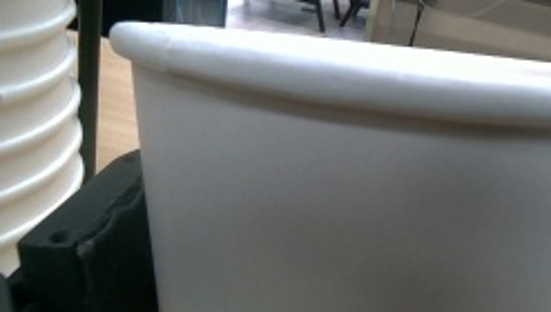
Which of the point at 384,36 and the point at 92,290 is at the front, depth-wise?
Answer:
The point at 92,290
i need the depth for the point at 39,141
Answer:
Roughly 13.8 centimeters
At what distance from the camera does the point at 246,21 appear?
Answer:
Roughly 313.9 centimeters
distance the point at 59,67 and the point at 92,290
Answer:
Roughly 9.6 centimeters
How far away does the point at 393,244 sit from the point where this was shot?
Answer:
Roughly 4.7 centimeters
